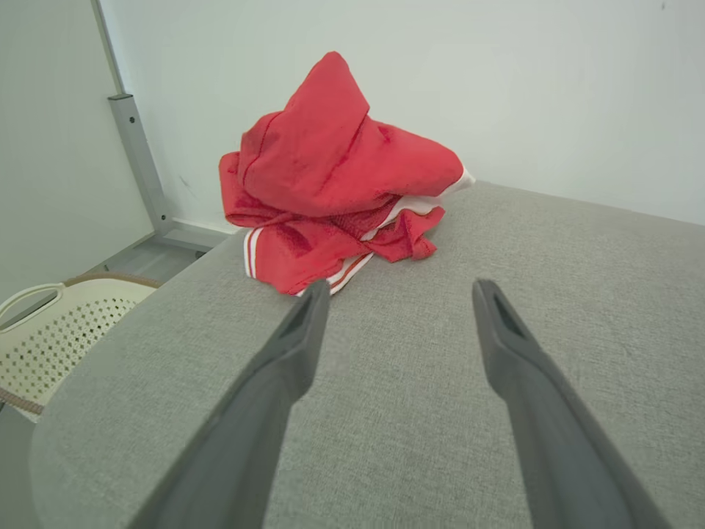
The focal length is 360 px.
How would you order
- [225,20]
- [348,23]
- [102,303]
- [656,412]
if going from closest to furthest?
[656,412], [348,23], [225,20], [102,303]

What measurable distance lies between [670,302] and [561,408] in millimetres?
284

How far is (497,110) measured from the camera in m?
0.538

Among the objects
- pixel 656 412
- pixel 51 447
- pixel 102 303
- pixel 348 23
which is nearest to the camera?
pixel 656 412

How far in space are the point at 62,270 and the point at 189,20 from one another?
49.8cm

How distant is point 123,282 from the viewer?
0.649 metres

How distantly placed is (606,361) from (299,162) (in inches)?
9.66

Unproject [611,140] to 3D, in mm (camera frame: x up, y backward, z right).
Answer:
(190, -499, 395)

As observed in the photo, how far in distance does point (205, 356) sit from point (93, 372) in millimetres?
79

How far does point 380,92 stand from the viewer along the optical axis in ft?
1.942

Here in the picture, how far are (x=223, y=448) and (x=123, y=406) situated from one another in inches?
8.58

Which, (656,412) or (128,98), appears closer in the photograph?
(656,412)

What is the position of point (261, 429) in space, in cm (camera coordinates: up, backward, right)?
(-3.1, -7.0, -1.7)

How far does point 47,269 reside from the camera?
0.674 meters

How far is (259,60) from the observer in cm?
63.5

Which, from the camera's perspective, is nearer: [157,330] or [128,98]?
[157,330]

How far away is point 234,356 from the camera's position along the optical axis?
25.1 centimetres

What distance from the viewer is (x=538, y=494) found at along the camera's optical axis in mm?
61

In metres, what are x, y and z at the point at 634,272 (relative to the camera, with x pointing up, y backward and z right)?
(-0.008, -0.284, 0.243)

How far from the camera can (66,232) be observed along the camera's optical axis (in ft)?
2.258

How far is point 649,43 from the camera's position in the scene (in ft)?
1.386

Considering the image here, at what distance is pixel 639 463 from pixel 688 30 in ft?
1.814

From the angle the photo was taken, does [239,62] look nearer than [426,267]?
No
